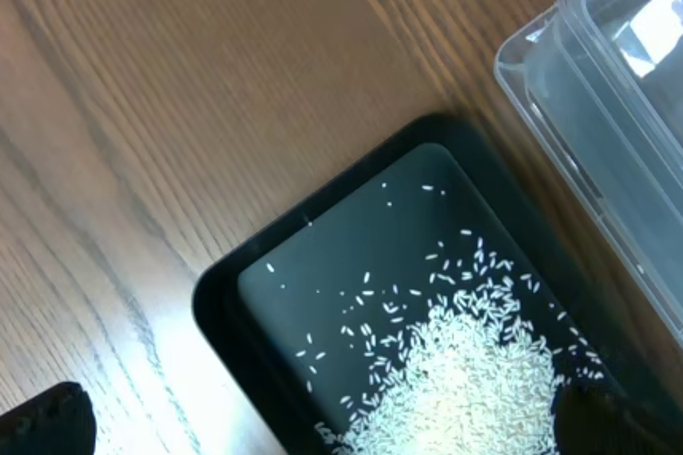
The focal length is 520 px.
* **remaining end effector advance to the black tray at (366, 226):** 0.218 m
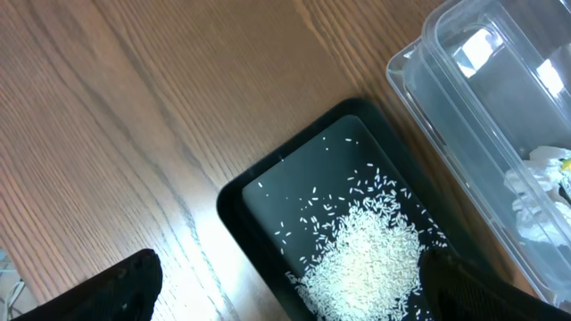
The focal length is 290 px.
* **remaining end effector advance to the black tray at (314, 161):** 0.218 m
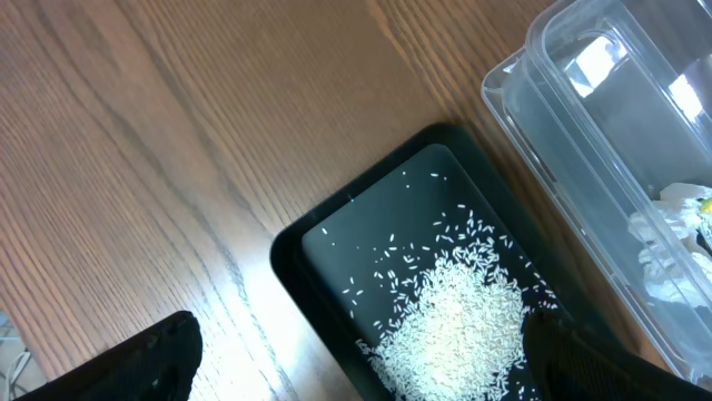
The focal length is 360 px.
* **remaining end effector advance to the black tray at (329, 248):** 0.202 m
